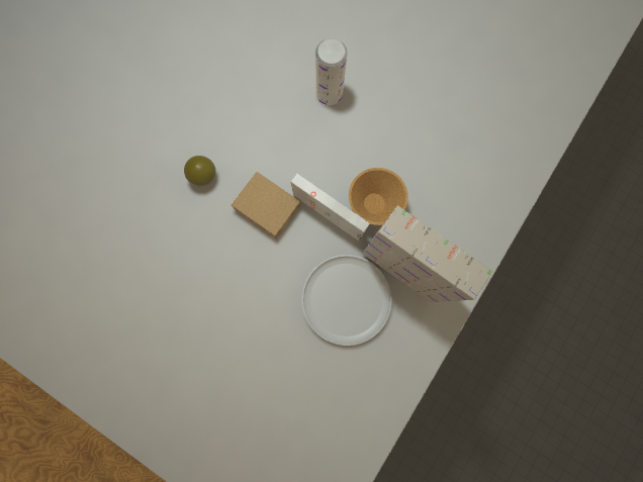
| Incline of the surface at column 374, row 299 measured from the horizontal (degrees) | 0 |
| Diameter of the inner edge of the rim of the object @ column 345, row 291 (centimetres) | 15.4 |
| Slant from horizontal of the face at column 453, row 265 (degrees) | 0 |
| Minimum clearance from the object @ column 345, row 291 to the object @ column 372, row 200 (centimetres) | 6.7 |
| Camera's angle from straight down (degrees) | 10 |
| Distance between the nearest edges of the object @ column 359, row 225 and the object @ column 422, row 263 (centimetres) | 1.8 |
